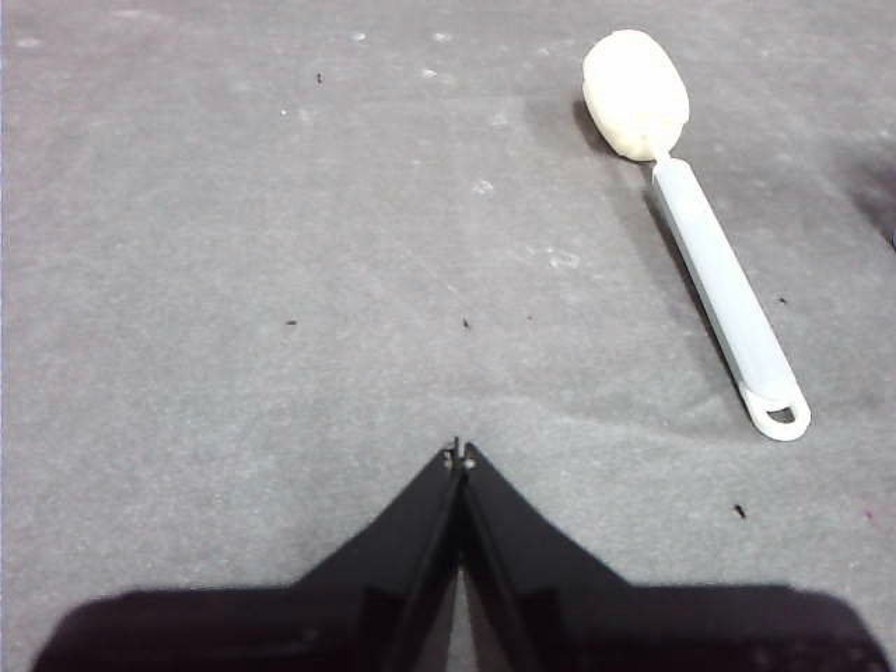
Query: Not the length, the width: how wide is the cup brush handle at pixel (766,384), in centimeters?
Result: 1.9 cm wide.
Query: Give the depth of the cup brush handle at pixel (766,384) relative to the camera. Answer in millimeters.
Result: Roughly 237 mm from the viewpoint.
